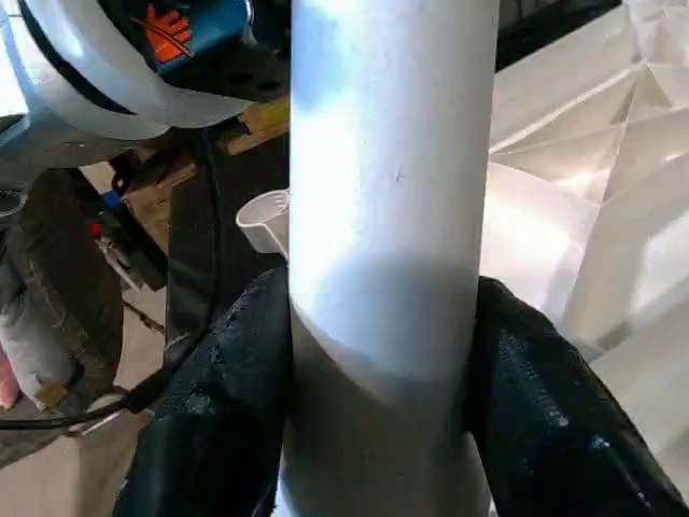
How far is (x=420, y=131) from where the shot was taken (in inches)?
2.92

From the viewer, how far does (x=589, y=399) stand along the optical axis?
0.211 feet

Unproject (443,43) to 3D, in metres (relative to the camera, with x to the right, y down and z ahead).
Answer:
(0.016, -0.038, 0.073)

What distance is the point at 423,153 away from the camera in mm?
75

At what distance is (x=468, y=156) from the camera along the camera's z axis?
7.8cm

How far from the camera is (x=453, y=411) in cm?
8.5

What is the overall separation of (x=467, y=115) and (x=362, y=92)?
0.020 metres

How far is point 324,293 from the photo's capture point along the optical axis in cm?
8.0

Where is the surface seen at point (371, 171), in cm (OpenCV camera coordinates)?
(0.4, -1.6, 7.5)

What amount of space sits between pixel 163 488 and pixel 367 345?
3.9 centimetres

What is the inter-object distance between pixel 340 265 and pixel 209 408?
0.032 meters

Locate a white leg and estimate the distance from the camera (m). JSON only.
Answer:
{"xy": [388, 217], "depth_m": 0.075}

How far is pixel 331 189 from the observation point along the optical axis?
3.06 inches

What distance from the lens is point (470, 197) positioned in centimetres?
8.0

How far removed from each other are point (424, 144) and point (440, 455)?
59mm
